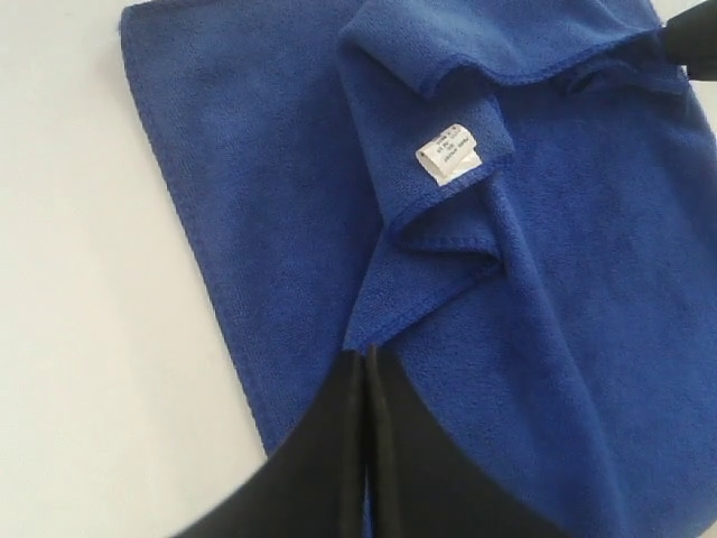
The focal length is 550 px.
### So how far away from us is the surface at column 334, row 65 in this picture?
Approximately 25.1 cm

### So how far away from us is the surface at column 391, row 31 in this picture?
Approximately 22.8 cm

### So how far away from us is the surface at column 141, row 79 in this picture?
Approximately 22.0 cm

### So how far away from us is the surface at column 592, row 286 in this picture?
Approximately 26.5 cm

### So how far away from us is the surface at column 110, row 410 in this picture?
Approximately 20.0 cm

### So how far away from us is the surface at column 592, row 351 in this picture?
Approximately 25.6 cm

